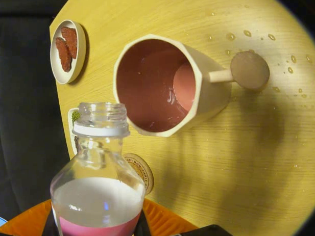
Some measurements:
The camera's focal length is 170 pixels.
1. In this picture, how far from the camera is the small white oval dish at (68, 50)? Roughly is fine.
36 centimetres.
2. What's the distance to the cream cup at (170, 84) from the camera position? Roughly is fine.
19 centimetres.
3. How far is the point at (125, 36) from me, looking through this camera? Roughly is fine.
25 centimetres.
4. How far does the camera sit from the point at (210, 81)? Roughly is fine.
10 centimetres.
